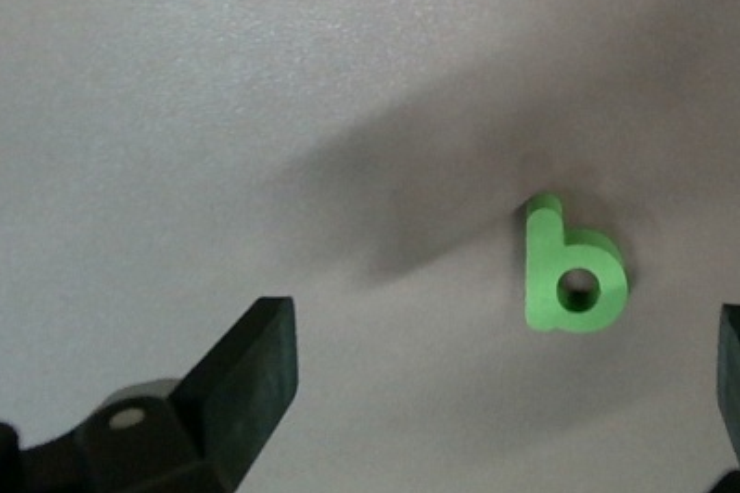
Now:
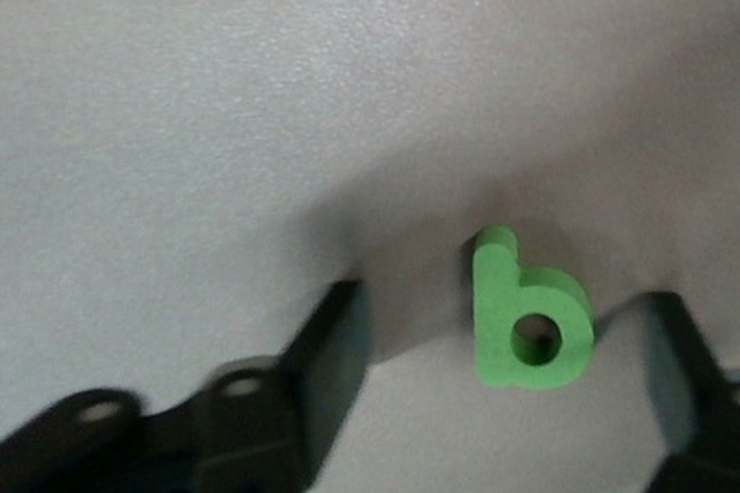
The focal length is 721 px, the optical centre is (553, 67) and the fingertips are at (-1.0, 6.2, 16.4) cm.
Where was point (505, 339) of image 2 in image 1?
[552, 290]
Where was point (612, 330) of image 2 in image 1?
[645, 279]
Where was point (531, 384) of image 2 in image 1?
[573, 328]
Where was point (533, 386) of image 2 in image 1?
[575, 329]
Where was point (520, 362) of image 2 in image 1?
[564, 309]
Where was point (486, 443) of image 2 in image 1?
[531, 378]
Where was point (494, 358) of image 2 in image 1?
[541, 306]
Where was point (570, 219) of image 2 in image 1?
[602, 176]
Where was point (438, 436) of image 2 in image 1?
[486, 367]
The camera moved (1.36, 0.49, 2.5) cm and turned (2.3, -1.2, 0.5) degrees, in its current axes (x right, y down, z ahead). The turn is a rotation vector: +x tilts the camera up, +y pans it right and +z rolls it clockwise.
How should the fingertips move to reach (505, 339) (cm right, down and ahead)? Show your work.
In image 1: (552, 290)
Lens distortion: small
Corrected for the turn = (552, 290) rotated by (-2.3, 1.2, -0.5) degrees = (569, 322)
Parallax in x = 569 − 505 = 64 px
Pixels from centre = 569 − 553 = 16 px
Depth = (focal length × move right − pixels from centre × move ahead) ÷ parallax = (721 × 1.36 − 16 × 2.5) ÷ 64 = (980.56 − 40) ÷ 64 = 940.56 ÷ 64 = 14.7 cm
Right of the camera = (x − centre x) × depth ÷ focal length = (505 − 553) × 14.7 ÷ 721 = -1.0 cm
Down from the camera = (y − centre y) × depth ÷ focal length = (339 − 67) × 14.7 ÷ 721 = 5.5 cm
Offset = (right, down, depth) − fingertips = (-1.0, 5.5, 14.7) − (-1.0, 6.2, 16.4) = (0.0, -0.7, -1.7) cm
Between the fingers? yes
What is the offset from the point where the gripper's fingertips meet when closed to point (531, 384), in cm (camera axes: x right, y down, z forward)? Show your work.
In image 1: (573, 328)
Lens distortion: small
Corrected for the turn = (573, 328) rotated by (-2.3, 1.2, -0.5) degrees = (591, 361)
Parallax in x = 591 − 531 = 60 px
Pixels from centre = 591 − 553 = 38 px
Depth = (focal length × move right − pixels from centre × move ahead) ÷ parallax = (721 × 1.36 − 38 × 2.5) ÷ 60 = (980.56 − 95) ÷ 60 = 885.56 ÷ 60 = 14.8 cm
Right of the camera = (x − centre x) × depth ÷ focal length = (531 − 553) × 14.8 ÷ 721 = -0.5 cm
Down from the camera = (y − centre y) × depth ÷ focal length = (384 − 67) × 14.8 ÷ 721 = 6.5 cm
Offset = (right, down, depth) − fingertips = (-0.5, 6.5, 14.8) − (-1.0, 6.2, 16.4) = (0.5, 0.3, -1.6) cm
Between the fingers? yes
